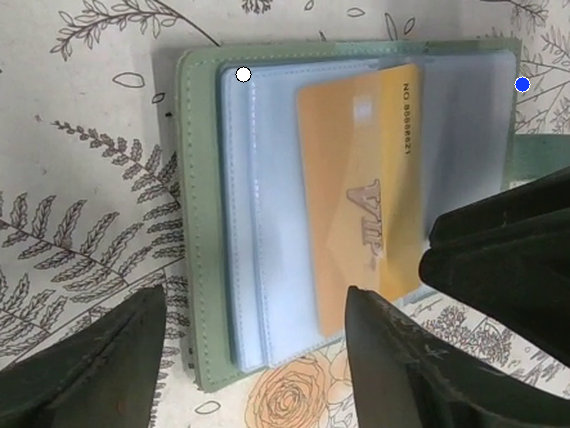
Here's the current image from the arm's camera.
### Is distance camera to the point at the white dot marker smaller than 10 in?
yes

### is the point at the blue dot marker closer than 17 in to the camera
yes

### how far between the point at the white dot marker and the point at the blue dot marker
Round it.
6 in

